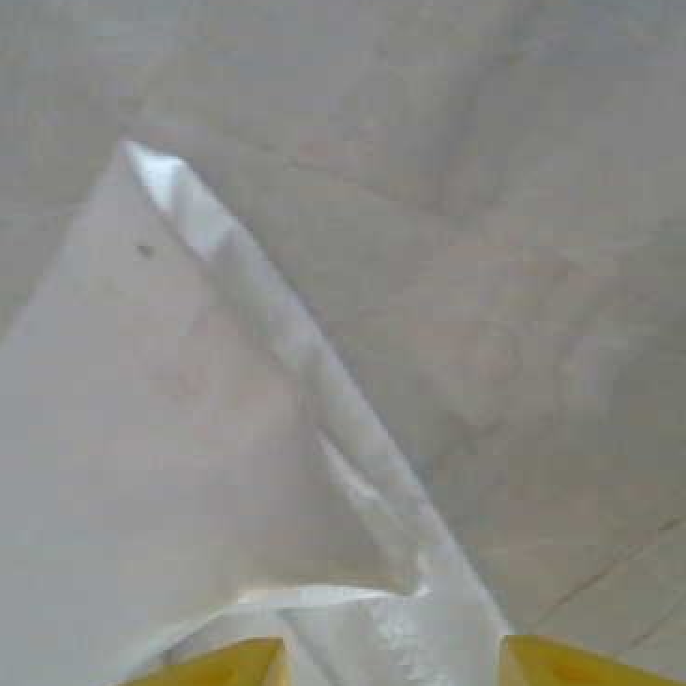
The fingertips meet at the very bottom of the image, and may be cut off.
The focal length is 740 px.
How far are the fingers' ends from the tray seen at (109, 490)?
around 8.3 centimeters
